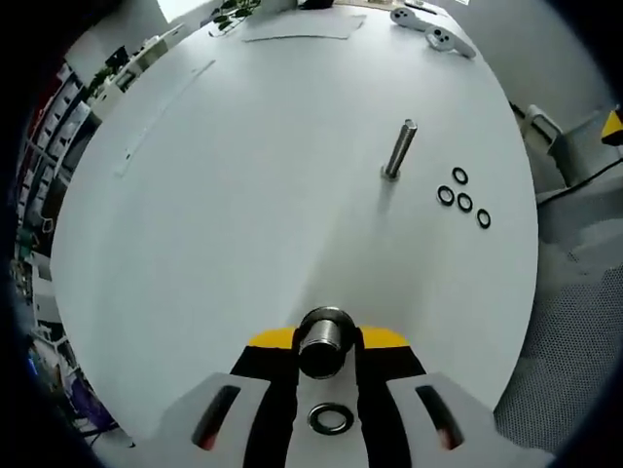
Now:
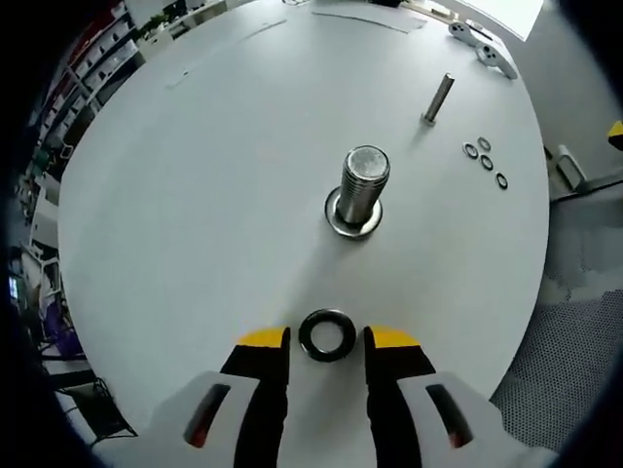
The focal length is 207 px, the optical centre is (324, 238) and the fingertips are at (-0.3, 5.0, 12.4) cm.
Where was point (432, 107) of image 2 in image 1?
[393, 162]
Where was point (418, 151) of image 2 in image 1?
[387, 215]
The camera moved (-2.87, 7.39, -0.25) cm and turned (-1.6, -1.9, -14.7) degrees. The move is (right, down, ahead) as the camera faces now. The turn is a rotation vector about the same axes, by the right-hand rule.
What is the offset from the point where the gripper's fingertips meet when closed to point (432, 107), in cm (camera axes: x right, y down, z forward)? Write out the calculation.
Match in image 1: (393, 162)
Lens distortion: too large to triangulate
Depth ≈ 14.2 cm
Right of the camera ≈ 9.9 cm
Down from the camera ≈ -11.9 cm
Offset = (right, down, depth) - fingertips = (9.9, -11.9, 14.2) - (-0.3, 5.0, 12.4) = (10.2, -16.9, 1.8) cm
Would closing now pinch that exact spot? no
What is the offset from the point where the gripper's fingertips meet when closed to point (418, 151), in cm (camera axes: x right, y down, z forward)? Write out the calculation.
Match in image 1: (387, 215)
Lens distortion: too large to triangulate
Depth ≈ 15.4 cm
Right of the camera ≈ 8.1 cm
Down from the camera ≈ -7.4 cm
Offset = (right, down, depth) - fingertips = (8.1, -7.4, 15.4) - (-0.3, 5.0, 12.4) = (8.4, -12.4, 3.0) cm
Would closing now pinch that exact spot? no
